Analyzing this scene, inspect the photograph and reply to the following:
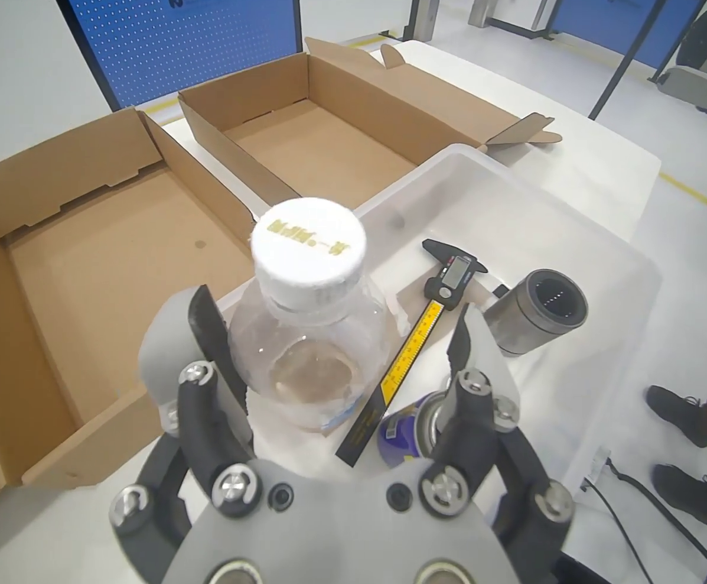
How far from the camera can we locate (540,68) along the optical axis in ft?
8.985

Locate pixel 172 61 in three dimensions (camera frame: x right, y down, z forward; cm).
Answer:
(-120.5, -154.1, 174.7)

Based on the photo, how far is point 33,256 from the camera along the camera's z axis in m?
0.266

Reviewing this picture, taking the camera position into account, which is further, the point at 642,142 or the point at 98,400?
the point at 642,142

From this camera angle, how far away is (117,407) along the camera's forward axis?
0.150 meters

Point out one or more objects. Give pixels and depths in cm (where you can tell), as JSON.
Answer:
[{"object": "bin", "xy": [558, 206], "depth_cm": 23.5}, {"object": "caliper", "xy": [410, 351], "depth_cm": 24.5}, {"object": "dark metal sleeve", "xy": [537, 318], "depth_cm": 21.0}, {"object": "blue can", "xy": [401, 440], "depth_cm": 16.1}, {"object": "clear plastic bottle", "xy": [307, 357]}]

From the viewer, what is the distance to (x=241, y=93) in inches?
15.43

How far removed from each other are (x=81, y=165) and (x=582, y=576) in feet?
3.330

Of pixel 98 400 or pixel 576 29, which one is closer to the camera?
pixel 98 400

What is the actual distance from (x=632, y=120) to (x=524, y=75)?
0.997 metres

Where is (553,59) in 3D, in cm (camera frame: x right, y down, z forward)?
(214.1, -248.8, 292.6)

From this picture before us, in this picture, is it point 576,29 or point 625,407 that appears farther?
point 576,29

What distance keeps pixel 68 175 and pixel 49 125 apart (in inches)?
83.68

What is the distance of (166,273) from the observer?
0.271m

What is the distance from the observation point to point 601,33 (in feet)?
9.471

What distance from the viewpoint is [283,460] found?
0.200 metres

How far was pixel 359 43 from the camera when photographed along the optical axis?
8.634 ft

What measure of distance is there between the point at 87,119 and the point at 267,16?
1437 mm
